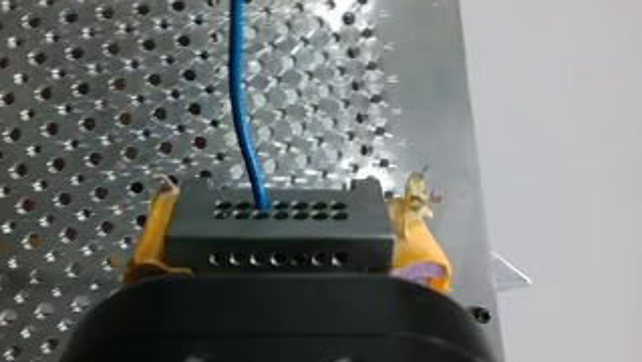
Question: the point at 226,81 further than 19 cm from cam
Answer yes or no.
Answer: Yes

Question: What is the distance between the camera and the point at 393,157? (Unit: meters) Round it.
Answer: Estimated at 0.39 m.

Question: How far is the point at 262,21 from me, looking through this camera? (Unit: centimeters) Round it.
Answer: Looks like 37 cm.

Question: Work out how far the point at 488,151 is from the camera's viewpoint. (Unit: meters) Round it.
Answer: Roughly 0.42 m.

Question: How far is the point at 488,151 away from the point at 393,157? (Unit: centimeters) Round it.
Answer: About 8 cm.

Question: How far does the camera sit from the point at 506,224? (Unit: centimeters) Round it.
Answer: 43 cm.

